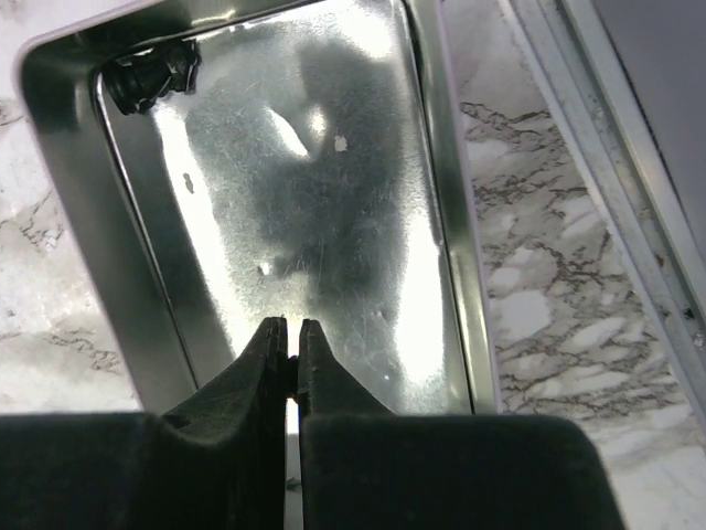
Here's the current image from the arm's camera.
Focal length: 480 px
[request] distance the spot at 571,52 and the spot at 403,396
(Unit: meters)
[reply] 0.17 m
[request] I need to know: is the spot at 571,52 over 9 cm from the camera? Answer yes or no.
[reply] Yes
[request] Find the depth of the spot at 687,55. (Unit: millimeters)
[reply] 196 mm
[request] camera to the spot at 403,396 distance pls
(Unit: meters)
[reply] 0.20 m
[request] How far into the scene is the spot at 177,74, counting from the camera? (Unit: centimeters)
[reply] 17 cm
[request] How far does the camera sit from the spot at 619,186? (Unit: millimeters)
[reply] 235 mm
